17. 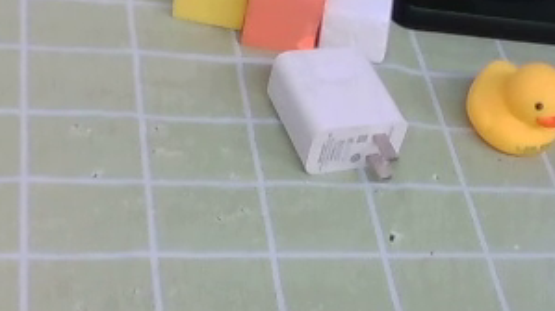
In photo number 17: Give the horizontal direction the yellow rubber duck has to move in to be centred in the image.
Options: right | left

left

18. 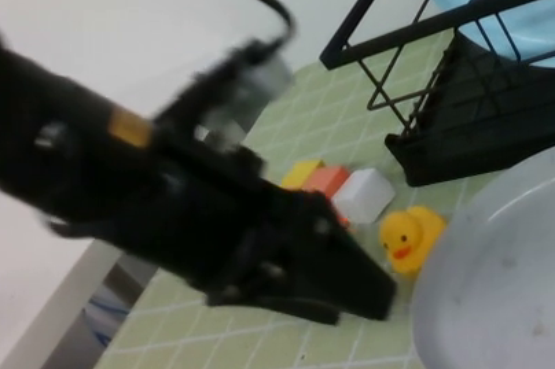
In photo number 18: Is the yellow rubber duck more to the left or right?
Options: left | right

right

